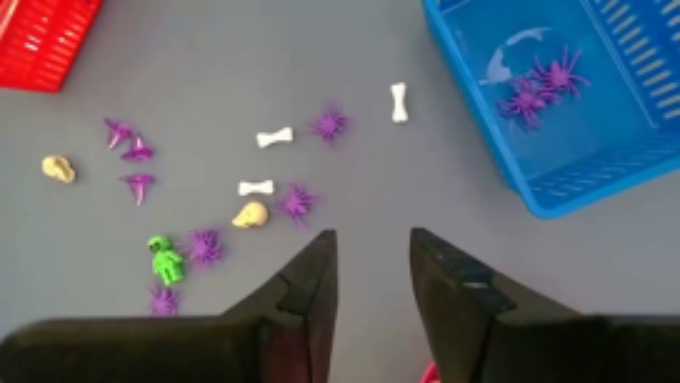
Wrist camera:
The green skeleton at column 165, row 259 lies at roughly 23.9 cm from the camera.
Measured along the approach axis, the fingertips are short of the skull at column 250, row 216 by 11.2 cm.
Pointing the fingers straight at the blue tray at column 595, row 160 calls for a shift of 13.3 cm right and 0.3 cm up.
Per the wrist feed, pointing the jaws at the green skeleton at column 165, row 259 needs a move down.
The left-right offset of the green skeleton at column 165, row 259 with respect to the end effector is 13.3 cm left.
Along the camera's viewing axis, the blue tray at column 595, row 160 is 19.5 cm out.
